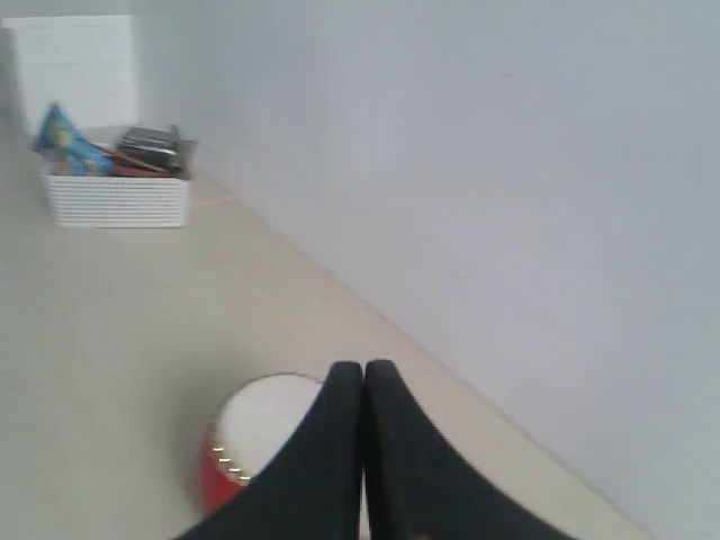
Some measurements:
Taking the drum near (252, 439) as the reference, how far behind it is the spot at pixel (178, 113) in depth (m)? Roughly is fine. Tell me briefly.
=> The spot at pixel (178, 113) is farther by 0.64 m.
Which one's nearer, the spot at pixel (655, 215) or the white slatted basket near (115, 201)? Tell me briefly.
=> The spot at pixel (655, 215) is closest.
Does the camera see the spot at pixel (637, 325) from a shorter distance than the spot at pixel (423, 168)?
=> Yes
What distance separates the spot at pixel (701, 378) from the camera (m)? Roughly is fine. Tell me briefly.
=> I'd estimate 0.44 m.
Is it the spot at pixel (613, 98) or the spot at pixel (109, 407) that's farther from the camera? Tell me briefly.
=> The spot at pixel (109, 407) lies farther out.
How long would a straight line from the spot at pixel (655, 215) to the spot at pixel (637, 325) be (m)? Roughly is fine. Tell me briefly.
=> About 0.10 m apart.
